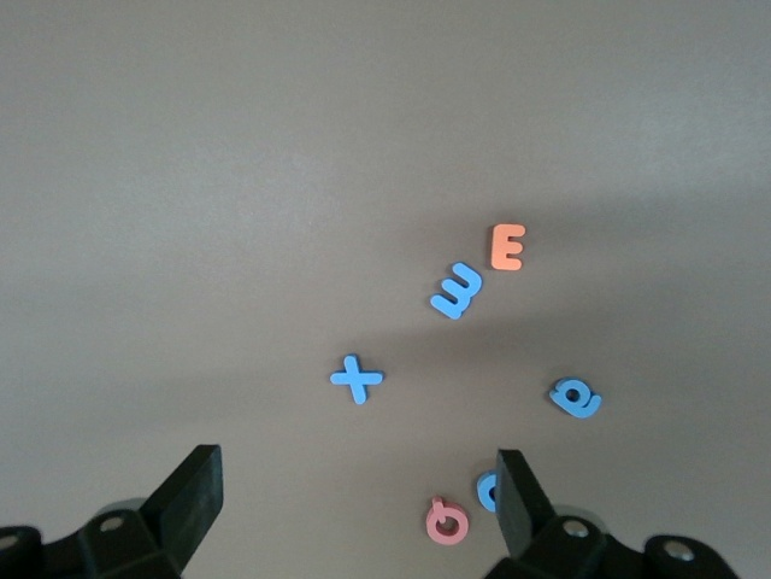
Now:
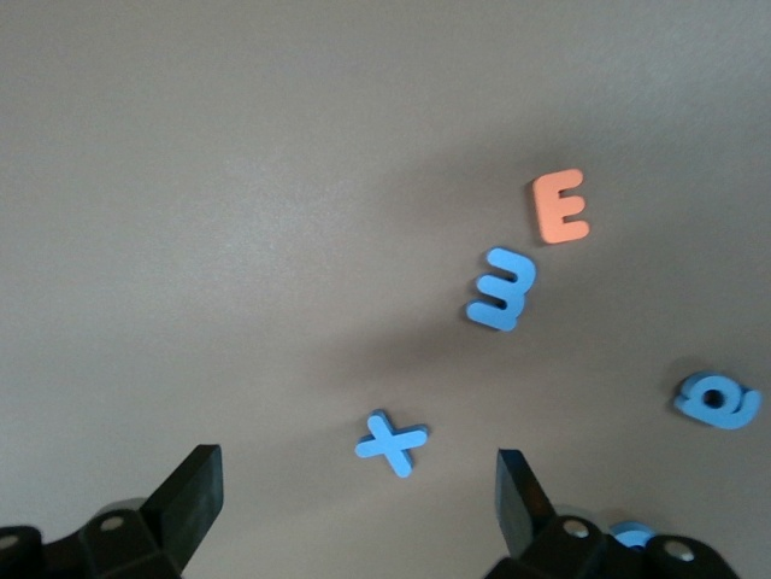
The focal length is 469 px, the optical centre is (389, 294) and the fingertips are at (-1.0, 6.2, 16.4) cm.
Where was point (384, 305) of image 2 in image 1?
[376, 283]
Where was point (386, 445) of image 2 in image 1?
[352, 378]
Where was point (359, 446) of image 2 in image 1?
[333, 376]
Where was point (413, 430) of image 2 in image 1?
[374, 372]
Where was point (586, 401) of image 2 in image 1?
[493, 380]
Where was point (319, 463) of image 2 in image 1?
[301, 382]
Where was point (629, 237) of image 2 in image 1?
[546, 277]
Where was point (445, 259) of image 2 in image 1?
[424, 262]
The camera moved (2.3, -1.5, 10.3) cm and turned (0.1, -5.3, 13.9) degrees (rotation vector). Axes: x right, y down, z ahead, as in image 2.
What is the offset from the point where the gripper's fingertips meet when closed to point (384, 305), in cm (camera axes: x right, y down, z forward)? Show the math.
Match in image 1: (376, 283)
Lens distortion: small
With the camera's turn undone = (376, 283) rotated by (-0.1, 5.3, -13.9) degrees = (417, 282)
Parallax in x = 417 − 384 = 33 px
Pixels from centre = 417 − 389 = 28 px
Depth = (focal length × move right − pixels from centre × move ahead) / parallax = (469 × 2.3 − 28 × 10.3) / 33 = (1078.7 − 288.4) / 33 = 790.3 / 33 = 23.9 cm
Right of the camera = (x − centre x) × depth / focal length = (384 − 389) × 23.9 / 469 = -0.3 cm
Down from the camera = (y − centre y) × depth / focal length = (305 − 294) × 23.9 / 469 = 0.6 cm
From the fingertips = (right, down, depth) − fingertips = (-0.3, 0.6, 23.9) − (-1.0, 6.2, 16.4) = (0.7, -5.6, 7.5) cm
Would closing now pinch that exact spot? no
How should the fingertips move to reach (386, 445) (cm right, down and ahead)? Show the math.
Match in image 1: (352, 378)
Lens distortion: small
With the camera's turn undone = (352, 378) rotated by (-0.1, 5.3, -13.9) degrees = (416, 380)
Parallax in y = 380 − 445 = -65 px
Pixels from centre = 380 − 294 = 86 px
Depth = (focal length × move down − pixels from centre × move ahead) / parallax = (469 × (-1.5) − 86 × 10.3) / (-65) = (-703.5 − 885.8) / (-65) = -1589.3 / (-65) = 24.5 cm
Right of the camera = (x − centre x) × depth / focal length = (386 − 389) × 24.5 / 469 = -0.2 cm
Down from the camera = (y − centre y) × depth / focal length = (445 − 294) × 24.5 / 469 = 7.9 cm
From the fingertips = (right, down, depth) − fingertips = (-0.2, 7.9, 24.5) − (-1.0, 6.2, 16.4) = (0.8, 1.7, 8.1) cm
Would closing now pinch that exact spot? no
